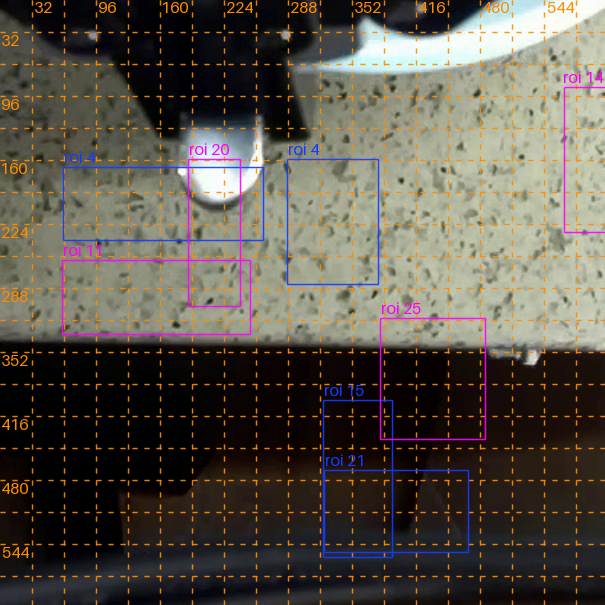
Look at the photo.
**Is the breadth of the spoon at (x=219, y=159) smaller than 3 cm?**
Yes.

